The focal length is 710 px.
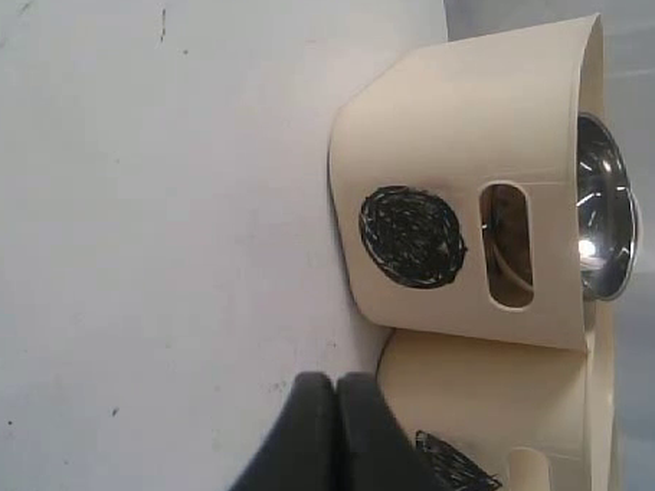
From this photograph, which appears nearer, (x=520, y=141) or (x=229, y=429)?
(x=229, y=429)

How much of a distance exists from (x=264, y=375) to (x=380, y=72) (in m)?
0.25

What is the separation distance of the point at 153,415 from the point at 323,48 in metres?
0.24

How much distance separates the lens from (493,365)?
46.1cm

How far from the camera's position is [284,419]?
0.10 m

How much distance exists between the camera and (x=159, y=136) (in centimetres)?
27.9

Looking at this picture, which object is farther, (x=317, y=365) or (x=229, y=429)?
(x=317, y=365)

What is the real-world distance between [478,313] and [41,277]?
26.0 centimetres

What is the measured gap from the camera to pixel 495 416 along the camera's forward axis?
1.465ft

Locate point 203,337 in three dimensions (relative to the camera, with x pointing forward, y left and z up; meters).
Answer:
(0.307, 0.053, -0.040)

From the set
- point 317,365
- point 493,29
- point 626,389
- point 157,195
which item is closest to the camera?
point 157,195

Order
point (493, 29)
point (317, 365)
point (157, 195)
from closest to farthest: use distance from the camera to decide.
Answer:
point (157, 195) < point (317, 365) < point (493, 29)

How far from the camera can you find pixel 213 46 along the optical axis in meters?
0.31

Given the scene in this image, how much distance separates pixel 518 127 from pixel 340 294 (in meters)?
0.15

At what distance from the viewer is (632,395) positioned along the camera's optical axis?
2.761 feet

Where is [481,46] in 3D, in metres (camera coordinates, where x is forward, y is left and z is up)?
(0.486, -0.106, 0.136)

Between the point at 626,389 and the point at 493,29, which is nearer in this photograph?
the point at 493,29

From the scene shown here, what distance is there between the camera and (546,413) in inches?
17.01

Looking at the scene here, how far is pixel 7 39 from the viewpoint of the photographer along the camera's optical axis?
214mm

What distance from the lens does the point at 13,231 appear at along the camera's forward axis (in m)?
0.22

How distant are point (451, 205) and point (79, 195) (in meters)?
0.21

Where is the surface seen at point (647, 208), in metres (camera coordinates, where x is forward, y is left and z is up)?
(0.746, -0.333, 0.039)

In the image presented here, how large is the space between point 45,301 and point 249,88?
15.7cm
